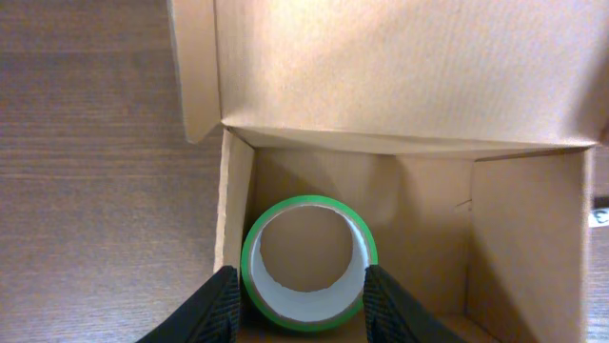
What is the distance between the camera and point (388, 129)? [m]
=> 0.154 m.
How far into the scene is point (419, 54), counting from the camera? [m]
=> 0.138 m.
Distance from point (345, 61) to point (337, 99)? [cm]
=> 1.8 cm.
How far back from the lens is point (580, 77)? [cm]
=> 14.3 cm.
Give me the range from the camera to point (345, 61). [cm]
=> 13.9 cm.
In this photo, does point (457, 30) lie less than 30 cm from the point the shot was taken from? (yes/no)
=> Yes.
